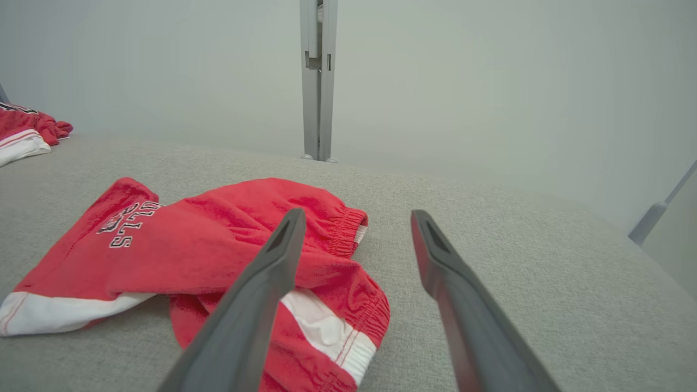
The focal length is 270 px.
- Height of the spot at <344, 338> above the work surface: 43 millimetres
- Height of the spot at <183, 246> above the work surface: 60 millimetres
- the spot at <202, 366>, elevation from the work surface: 134 millimetres
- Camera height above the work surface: 194 millimetres
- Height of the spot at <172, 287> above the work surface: 44 millimetres
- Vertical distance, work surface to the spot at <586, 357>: 0 millimetres
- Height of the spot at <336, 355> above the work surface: 41 millimetres
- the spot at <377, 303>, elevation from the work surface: 52 millimetres
